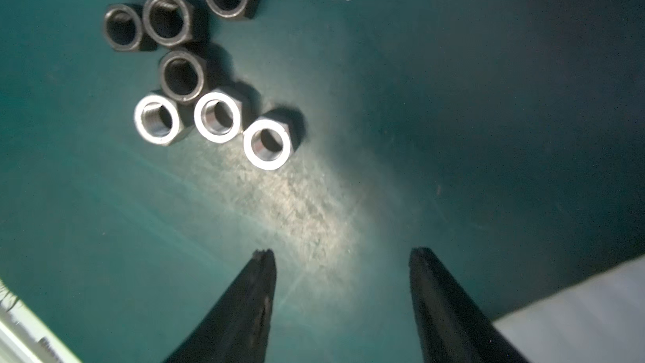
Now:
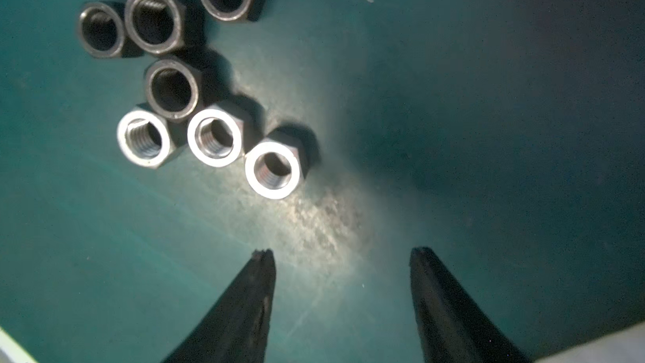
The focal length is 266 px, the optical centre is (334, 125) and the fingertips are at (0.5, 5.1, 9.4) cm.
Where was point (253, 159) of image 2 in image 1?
[250, 134]
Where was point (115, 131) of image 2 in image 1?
[133, 113]
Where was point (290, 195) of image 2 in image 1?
[282, 168]
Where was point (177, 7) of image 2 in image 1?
[187, 7]
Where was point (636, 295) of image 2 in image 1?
[586, 253]
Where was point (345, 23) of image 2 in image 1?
[327, 19]
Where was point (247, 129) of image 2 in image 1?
[245, 110]
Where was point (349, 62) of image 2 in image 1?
[331, 52]
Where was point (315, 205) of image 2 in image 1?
[305, 178]
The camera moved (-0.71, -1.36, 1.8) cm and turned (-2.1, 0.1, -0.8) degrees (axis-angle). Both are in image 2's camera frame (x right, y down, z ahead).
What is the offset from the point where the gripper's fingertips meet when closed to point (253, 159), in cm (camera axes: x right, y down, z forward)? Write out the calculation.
Same point in image 1: (250, 134)
Lens distortion: small
Corrected for the turn = (250, 134) rotated by (2.1, -0.1, 0.8) degrees = (249, 123)
Shift in y = 123 − 159 = -36 px
Pixels from centre = 123 − 125 = -2 px
Depth = (focal length × move down − pixels from centre × move ahead) / shift = (266 × (-1.36) − (-2) × 1.8) / (-36) = (-361.76 − (-3.6)) / (-36) = -358.16 / (-36) = 9.9 cm
Right of the camera = (x − centre x) × depth / focal length = (253 − 334) × 9.9 / 266 = -3.0 cm
Down from the camera = (y − centre y) × depth / focal length = (159 − 125) × 9.9 / 266 = 1.3 cm
From the fingertips = (right, down, depth) − fingertips = (-3.0, 1.3, 9.9) − (0.5, 5.1, 9.4) = (-3.5, -3.8, 0.5) cm
Between the fingers? no
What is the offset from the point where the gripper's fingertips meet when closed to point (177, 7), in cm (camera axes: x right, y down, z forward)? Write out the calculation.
Same point in image 1: (187, 7)
Lens distortion: small, but non-square pixels can throw off triangulation
Depth by eye ≈ 9.8 cm
Right of the camera ≈ -5.8 cm
Down from the camera ≈ -4.0 cm
From the fingertips = (right, down, depth) − fingertips = (-5.8, -4.0, 9.8) − (0.5, 5.1, 9.4) = (-6.3, -9.1, 0.4) cm
Between the fingers? no
